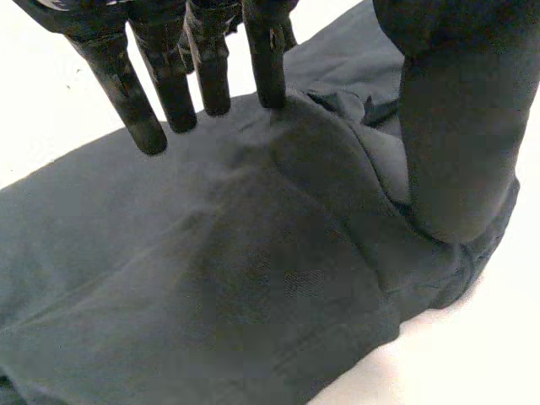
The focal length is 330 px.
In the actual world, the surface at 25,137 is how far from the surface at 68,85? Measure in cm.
12.9 cm.

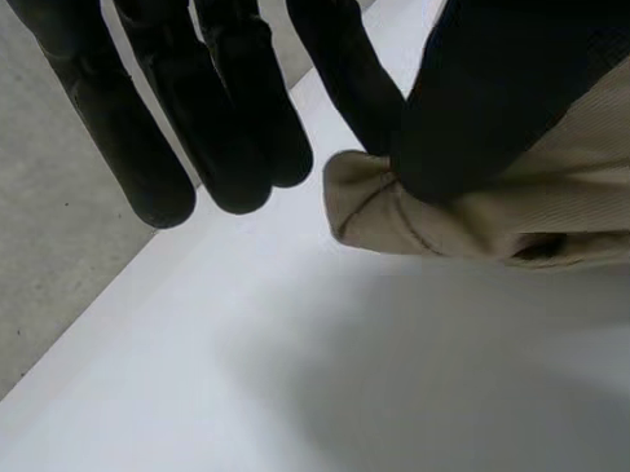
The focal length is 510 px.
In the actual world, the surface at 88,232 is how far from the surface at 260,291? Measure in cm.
33.1 cm.

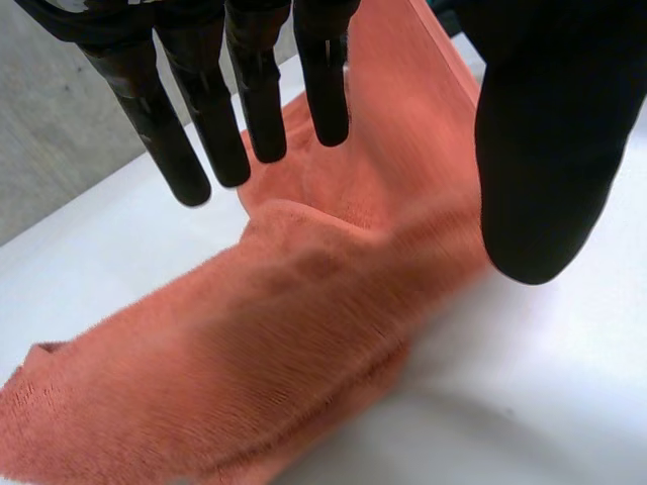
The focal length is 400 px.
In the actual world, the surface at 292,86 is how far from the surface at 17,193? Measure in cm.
49.8 cm.

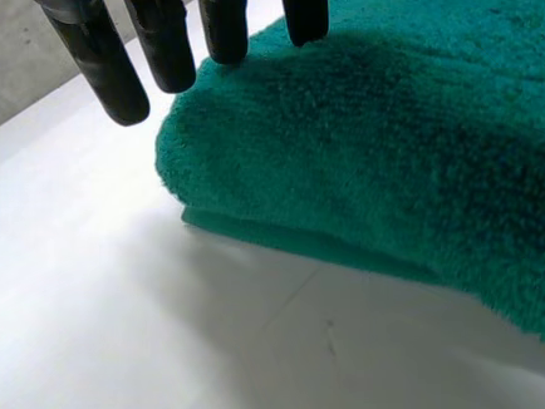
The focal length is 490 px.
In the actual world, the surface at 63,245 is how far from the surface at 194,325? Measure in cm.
11.4 cm.

